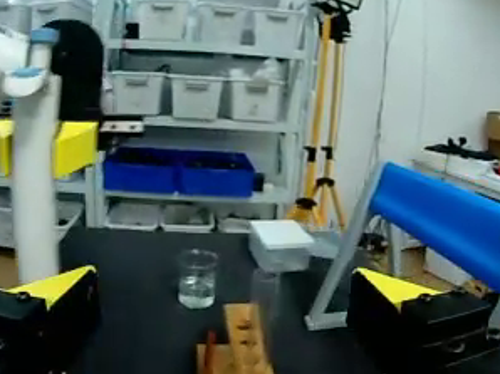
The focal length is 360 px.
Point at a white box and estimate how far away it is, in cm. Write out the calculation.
Position in the image: (195, 93)
Opposite edges: (174, 96), (221, 99)
Size in the image = sqrt((221 - 174)^2 + (99 - 96)^2) = 47 px
True size ≈ 24.7 cm
Distance from the camera = focal length * true size / size in the image = 360 * 24.7 / 47 = 189.2 cm
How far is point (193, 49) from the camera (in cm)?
186.4
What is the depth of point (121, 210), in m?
2.199
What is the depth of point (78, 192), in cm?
193.4
